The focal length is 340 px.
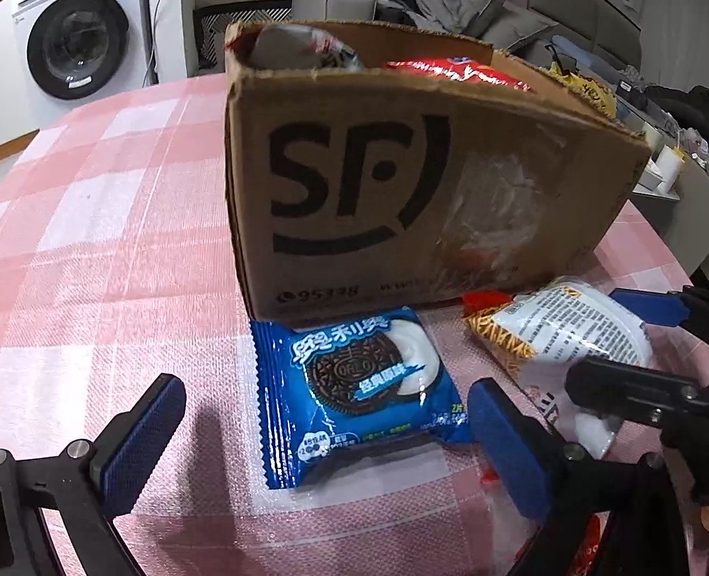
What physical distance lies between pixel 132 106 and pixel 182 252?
0.346 meters

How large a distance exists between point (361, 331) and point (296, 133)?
0.096m

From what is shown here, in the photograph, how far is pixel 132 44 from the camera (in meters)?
1.141

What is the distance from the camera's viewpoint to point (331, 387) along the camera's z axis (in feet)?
0.460

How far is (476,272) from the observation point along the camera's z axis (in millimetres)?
188

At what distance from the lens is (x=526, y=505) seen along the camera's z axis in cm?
6.8

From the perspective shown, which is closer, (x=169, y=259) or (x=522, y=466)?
(x=522, y=466)

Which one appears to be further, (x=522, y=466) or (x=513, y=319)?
(x=513, y=319)

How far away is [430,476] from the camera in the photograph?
0.139 meters

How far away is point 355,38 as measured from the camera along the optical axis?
0.219 m

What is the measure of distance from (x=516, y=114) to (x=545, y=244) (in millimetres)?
105

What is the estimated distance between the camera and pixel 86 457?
0.190 feet

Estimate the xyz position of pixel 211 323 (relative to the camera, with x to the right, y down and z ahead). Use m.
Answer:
(-0.078, 0.020, 0.172)

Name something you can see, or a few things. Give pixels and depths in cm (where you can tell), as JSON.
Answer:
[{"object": "blue Oreo packet", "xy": [363, 391], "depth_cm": 13.9}, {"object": "cardboard SF box", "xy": [418, 188], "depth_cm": 12.6}, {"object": "washing machine", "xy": [78, 35]}]

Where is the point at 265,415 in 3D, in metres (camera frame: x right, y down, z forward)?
(-0.039, 0.058, 0.141)

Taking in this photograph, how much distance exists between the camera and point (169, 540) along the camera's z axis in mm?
99

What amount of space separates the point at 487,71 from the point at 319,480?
300 millimetres
